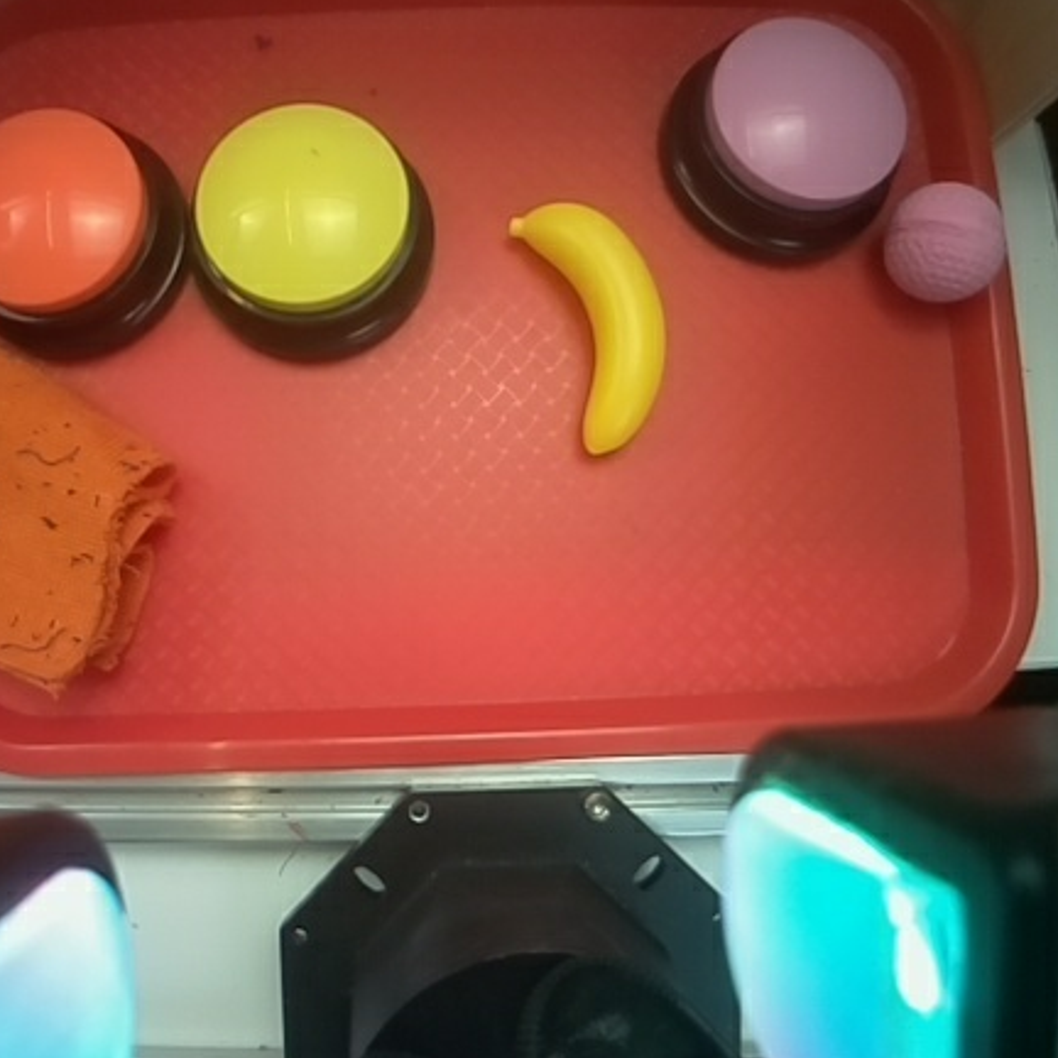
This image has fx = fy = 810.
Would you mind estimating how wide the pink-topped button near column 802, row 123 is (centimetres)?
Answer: 7.0 centimetres
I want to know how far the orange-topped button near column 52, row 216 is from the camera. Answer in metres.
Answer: 0.256 metres
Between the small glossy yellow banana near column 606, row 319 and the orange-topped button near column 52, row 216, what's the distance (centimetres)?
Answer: 18.5 centimetres
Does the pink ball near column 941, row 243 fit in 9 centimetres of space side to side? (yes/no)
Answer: yes
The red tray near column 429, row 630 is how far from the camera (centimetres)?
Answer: 28.5 centimetres
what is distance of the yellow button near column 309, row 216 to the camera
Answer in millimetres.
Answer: 252 millimetres
